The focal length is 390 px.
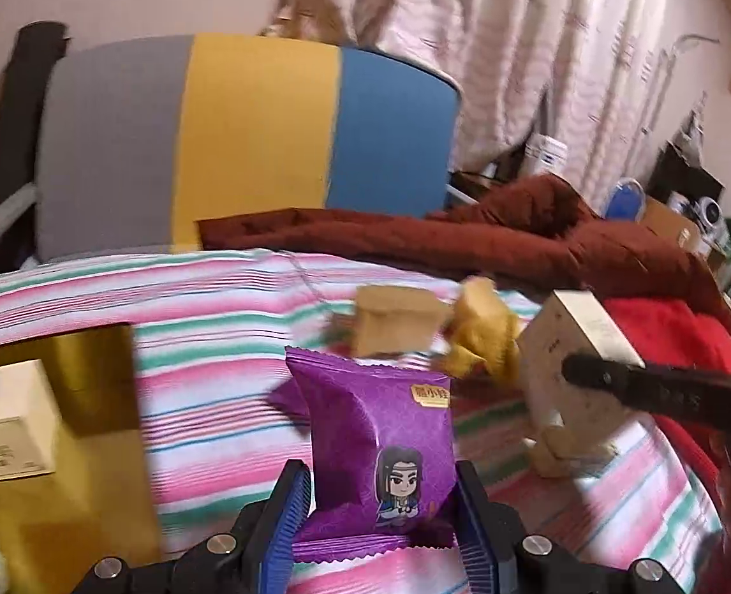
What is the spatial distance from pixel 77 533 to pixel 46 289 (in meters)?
0.296

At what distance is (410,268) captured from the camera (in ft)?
1.674

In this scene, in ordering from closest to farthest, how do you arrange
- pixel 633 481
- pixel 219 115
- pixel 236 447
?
pixel 236 447
pixel 633 481
pixel 219 115

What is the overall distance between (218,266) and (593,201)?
5.614 feet

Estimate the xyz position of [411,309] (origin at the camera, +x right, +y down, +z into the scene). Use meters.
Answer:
(0.037, 0.010, 0.318)

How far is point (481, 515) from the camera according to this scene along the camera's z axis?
0.079m

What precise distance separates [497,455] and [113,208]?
0.941 metres

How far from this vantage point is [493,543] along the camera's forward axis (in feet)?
0.222

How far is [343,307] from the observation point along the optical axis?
390 millimetres

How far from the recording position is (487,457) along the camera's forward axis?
255mm

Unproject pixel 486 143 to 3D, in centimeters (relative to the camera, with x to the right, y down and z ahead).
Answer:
(40.9, -54.8, 125.6)

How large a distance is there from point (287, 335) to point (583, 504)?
286 millimetres

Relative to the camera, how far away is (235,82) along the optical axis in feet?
2.648

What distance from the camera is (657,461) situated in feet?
0.919

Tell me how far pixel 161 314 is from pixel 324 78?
2.656ft

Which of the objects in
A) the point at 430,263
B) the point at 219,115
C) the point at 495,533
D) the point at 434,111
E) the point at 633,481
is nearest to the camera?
the point at 495,533

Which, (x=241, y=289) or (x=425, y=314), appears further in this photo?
(x=241, y=289)

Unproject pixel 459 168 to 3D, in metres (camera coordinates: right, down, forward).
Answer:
(0.332, -0.475, 1.349)

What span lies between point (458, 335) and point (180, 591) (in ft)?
0.981

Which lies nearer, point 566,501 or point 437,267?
point 566,501

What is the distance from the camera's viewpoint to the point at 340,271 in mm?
460

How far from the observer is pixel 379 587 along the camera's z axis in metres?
0.160

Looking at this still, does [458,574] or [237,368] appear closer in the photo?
[458,574]
